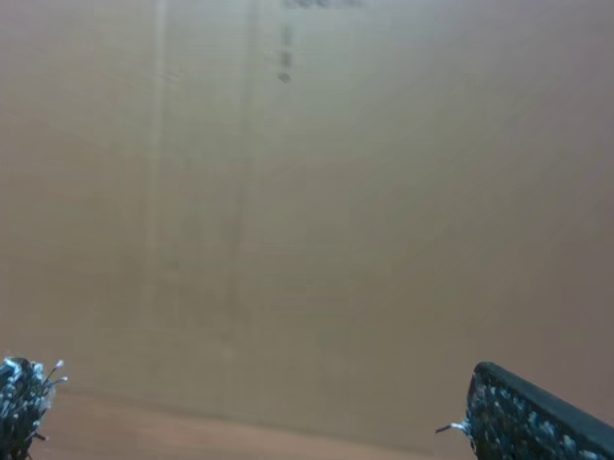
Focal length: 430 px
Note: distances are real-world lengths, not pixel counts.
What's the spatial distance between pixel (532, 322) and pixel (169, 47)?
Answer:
63.7cm.
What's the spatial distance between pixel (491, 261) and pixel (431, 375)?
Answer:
17.8cm.
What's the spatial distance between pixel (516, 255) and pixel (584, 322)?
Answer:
12.3cm.
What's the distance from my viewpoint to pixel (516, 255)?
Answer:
59.9cm.
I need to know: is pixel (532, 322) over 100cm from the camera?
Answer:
Nope.
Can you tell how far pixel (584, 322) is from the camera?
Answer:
60.2cm.
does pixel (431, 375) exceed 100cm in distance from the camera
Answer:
Nope.
